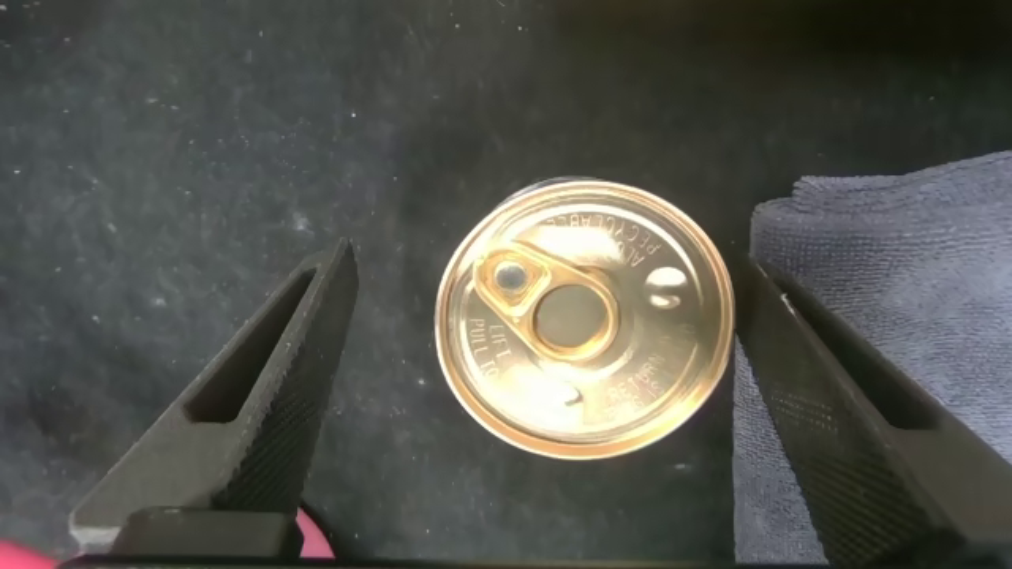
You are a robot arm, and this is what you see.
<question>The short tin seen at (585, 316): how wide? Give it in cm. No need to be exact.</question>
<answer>Approximately 7 cm.</answer>
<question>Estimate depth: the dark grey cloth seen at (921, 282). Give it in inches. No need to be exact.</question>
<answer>Roughly 5 in.</answer>
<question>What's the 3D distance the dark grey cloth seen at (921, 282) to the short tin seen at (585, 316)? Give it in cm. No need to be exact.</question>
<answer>It comes to 8 cm.</answer>
